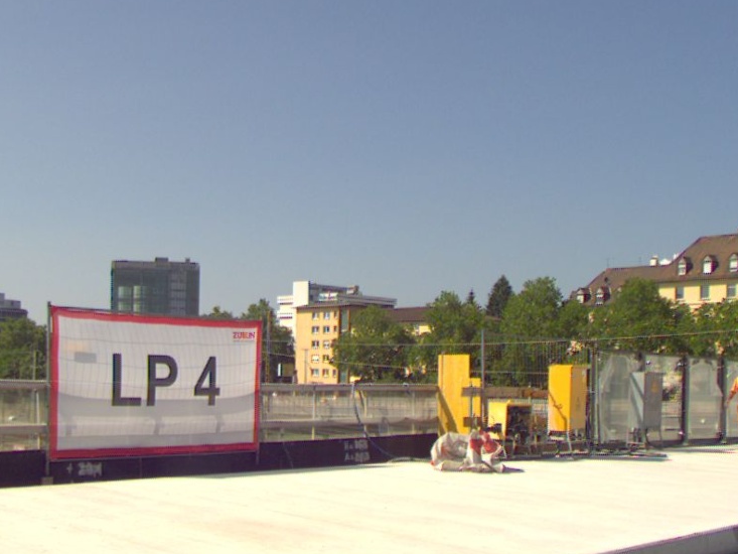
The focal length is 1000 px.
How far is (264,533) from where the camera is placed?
26.1ft

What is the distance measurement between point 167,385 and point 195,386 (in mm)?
447

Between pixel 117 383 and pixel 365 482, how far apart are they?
321 centimetres

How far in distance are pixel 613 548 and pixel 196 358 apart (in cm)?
623

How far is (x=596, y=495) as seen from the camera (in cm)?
1164

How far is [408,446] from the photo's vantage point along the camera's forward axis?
53.7ft

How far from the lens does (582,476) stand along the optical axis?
44.2 ft

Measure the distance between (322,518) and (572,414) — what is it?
8784 millimetres

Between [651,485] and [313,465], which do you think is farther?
[313,465]

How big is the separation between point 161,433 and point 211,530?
462 centimetres

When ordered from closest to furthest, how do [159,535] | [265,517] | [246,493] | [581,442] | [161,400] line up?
1. [159,535]
2. [265,517]
3. [246,493]
4. [161,400]
5. [581,442]

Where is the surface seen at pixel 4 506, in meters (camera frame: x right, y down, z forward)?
(-3.29, 1.99, 8.58)

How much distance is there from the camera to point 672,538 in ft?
29.8

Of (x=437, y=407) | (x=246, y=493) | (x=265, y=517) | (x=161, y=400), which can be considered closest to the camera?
(x=265, y=517)

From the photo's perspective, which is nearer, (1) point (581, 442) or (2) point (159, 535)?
(2) point (159, 535)

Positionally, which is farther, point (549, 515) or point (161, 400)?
point (161, 400)

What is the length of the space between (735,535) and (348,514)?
12.2 feet

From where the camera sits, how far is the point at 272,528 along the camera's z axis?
824 cm

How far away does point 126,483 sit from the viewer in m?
10.5

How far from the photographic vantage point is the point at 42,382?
36.7 feet

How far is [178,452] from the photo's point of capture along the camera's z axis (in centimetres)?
1255

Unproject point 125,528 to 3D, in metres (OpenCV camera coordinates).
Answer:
(-1.96, 1.96, 7.81)

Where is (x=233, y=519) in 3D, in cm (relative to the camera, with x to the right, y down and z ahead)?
(-119, 204, 860)
